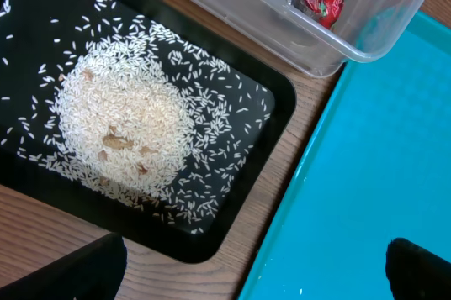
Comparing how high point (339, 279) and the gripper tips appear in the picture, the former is lower.
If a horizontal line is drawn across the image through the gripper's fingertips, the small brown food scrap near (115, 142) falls above it.
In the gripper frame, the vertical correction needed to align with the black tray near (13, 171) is 4.7 centimeters down.
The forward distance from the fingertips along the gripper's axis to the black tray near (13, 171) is 13.3 centimeters.
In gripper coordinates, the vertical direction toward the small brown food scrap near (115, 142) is down.
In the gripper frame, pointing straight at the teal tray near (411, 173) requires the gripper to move down.
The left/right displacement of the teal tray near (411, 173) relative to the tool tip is 17.0 centimeters right.
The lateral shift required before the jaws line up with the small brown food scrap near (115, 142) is 13.1 centimeters left.
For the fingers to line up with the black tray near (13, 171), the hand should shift 21.3 centimeters left.
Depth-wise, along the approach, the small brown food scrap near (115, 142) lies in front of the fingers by 15.9 centimeters.
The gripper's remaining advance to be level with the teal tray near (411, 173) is 19.0 centimeters.
